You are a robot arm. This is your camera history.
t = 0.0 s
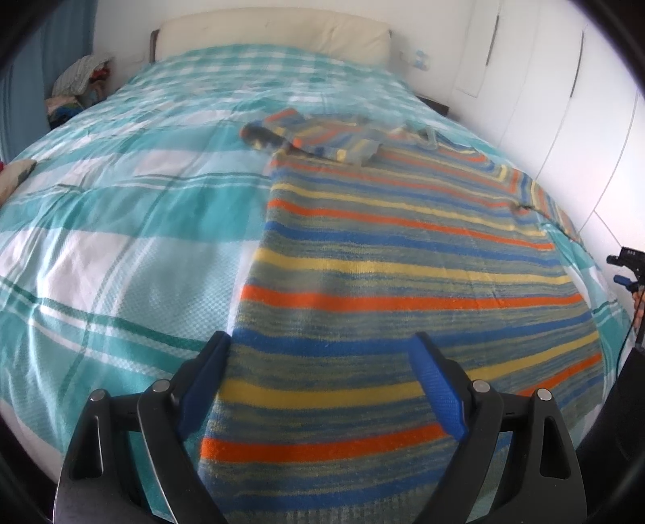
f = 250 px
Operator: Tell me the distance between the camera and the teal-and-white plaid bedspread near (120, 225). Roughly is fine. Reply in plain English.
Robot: The distance from the camera to the teal-and-white plaid bedspread near (120, 225) is 164 millimetres.
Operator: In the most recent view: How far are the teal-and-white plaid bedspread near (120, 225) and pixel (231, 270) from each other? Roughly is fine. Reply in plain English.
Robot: The teal-and-white plaid bedspread near (120, 225) and pixel (231, 270) sit about 126 millimetres from each other.
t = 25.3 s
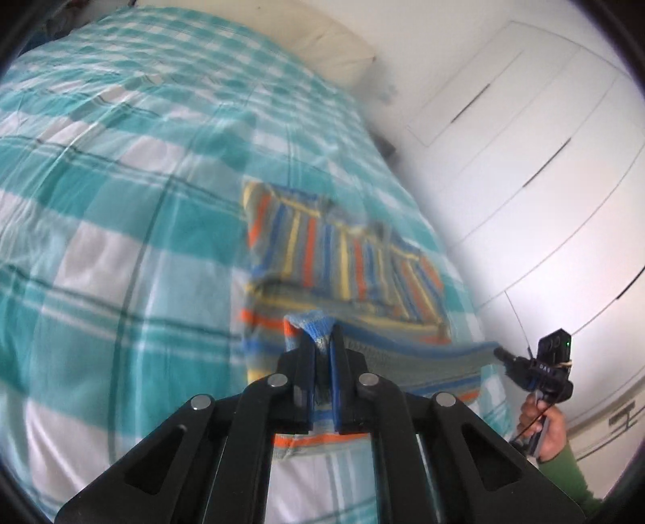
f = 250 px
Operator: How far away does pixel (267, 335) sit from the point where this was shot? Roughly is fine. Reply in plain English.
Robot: From the lens, pixel (267, 335) is about 224 millimetres away.
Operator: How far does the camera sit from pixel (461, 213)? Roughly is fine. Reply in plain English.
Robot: In camera coordinates, pixel (461, 213) has a depth of 1290 millimetres.
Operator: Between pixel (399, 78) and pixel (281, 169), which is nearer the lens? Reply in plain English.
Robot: Of pixel (281, 169) and pixel (399, 78), the lower depth value goes to pixel (281, 169).
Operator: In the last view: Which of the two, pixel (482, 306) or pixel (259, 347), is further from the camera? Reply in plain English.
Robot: Of pixel (482, 306) and pixel (259, 347), the one sitting further away is pixel (482, 306).
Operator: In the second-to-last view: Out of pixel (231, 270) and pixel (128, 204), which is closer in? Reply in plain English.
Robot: Of pixel (231, 270) and pixel (128, 204), the one in front from the camera's view is pixel (231, 270).
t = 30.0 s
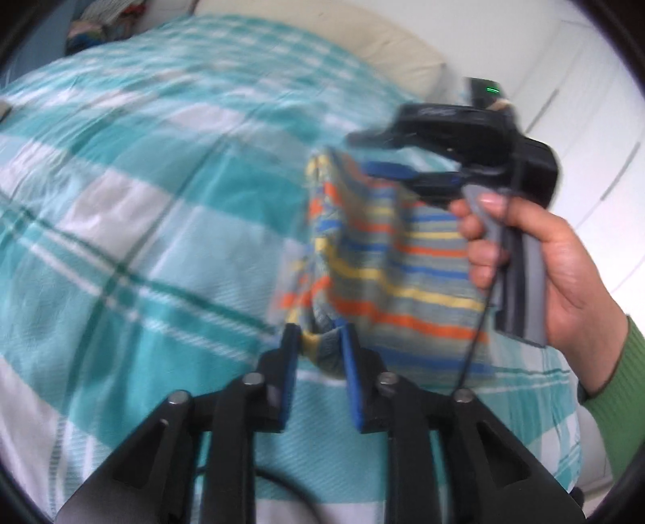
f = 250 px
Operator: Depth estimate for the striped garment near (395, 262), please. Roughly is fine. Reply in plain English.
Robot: The depth of the striped garment near (395, 262) is 197 millimetres.
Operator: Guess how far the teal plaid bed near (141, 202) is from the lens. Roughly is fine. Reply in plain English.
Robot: The range from the camera to the teal plaid bed near (141, 202) is 148 millimetres.
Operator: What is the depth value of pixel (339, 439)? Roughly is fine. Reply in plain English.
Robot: Judging by eye, pixel (339, 439) is 111 millimetres from the camera.
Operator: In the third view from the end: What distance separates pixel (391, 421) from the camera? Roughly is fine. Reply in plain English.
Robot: The camera is separated from pixel (391, 421) by 97 millimetres.
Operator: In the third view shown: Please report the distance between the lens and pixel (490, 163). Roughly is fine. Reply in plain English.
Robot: Measured from the camera, pixel (490, 163) is 124 millimetres away.
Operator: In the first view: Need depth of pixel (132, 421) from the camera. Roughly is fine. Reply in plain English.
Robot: The estimated depth of pixel (132, 421) from the camera is 51 millimetres.
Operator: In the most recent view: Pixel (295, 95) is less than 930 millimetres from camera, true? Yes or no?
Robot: yes
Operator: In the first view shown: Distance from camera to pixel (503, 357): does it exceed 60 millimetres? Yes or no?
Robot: yes
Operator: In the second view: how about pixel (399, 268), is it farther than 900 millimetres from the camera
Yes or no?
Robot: no
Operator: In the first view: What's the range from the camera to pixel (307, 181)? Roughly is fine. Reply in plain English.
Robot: The depth of pixel (307, 181) is 224 millimetres.
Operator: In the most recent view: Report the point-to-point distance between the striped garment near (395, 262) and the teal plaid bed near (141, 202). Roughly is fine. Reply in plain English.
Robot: Straight-line distance, the striped garment near (395, 262) to the teal plaid bed near (141, 202): 206 millimetres.
